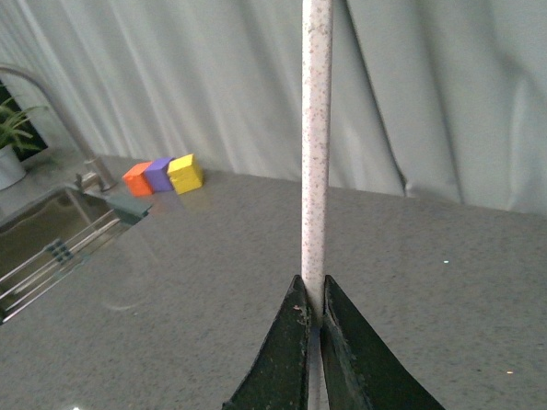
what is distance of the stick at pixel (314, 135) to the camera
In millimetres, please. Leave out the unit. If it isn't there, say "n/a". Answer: 79
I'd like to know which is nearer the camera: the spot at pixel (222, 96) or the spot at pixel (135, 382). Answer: spot at pixel (135, 382)
